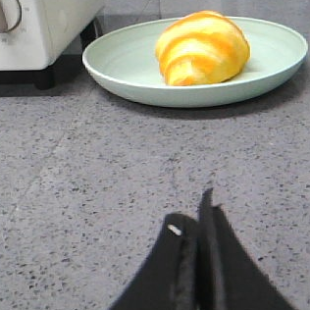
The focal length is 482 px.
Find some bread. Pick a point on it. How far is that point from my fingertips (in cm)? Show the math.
Where the fingertips would meet: pixel (198, 248), depth ≈ 11.7 cm
Bread: pixel (201, 48), depth ≈ 39.2 cm
Forward = object depth - fingertip depth = 39.2 - 11.7 = 27.5 cm
Right of the fingertips ≈ 0.9 cm
Down from the fingertips ≈ -8.7 cm
Straight-line distance = √(forward² + right² + down²) = √(27.5² + 0.9² + (-8.7)²) = 28.9 cm
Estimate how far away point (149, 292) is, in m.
0.08
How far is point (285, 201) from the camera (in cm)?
26.5
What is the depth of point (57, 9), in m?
0.41
